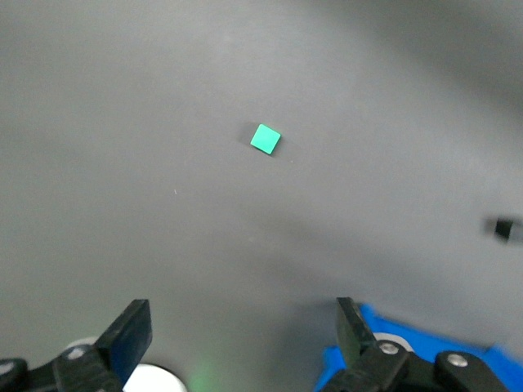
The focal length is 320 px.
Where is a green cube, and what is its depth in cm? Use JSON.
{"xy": [265, 138], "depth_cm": 51.9}
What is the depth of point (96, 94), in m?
0.531
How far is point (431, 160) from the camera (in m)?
0.534
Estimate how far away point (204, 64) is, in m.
0.512
